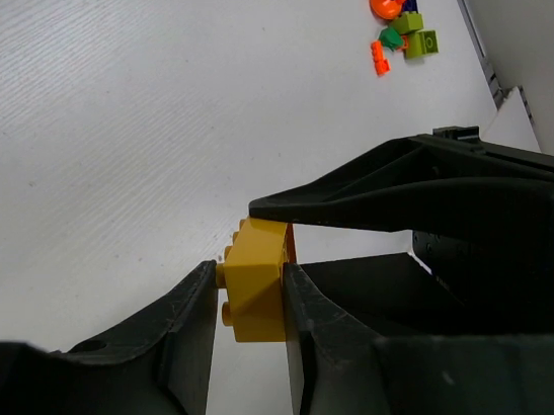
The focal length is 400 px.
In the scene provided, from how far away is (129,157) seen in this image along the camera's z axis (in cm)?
33.4

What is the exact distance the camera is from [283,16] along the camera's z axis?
0.434 metres

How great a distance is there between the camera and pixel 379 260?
193mm

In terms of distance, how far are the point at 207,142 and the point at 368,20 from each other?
0.937 feet

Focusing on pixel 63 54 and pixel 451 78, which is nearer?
pixel 63 54

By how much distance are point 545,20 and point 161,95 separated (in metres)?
0.647

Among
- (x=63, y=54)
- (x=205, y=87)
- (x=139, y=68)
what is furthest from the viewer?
(x=205, y=87)

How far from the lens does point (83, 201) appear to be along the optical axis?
0.312m

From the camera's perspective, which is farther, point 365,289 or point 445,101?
point 445,101

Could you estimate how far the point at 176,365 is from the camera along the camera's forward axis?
0.074 meters

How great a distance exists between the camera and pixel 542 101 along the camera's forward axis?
0.747m

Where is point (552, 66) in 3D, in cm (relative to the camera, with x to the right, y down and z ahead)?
(46.9, -24.0, 69.7)

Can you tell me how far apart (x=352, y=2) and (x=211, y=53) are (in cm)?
22.0

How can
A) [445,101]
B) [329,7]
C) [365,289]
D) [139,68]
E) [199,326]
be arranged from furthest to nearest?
[445,101]
[329,7]
[139,68]
[365,289]
[199,326]

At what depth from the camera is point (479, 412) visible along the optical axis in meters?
0.030

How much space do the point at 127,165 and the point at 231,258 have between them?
23.3cm

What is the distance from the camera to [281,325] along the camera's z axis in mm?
138

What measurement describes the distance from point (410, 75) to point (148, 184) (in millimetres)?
406

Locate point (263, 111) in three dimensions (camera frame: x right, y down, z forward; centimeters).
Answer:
(-1.4, -9.9, 41.7)

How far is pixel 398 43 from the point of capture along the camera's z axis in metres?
0.529

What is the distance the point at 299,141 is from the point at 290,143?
0.013 meters

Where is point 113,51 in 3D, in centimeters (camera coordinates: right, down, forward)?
(-13.5, -12.9, 32.8)

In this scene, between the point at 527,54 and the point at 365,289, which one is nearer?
the point at 365,289
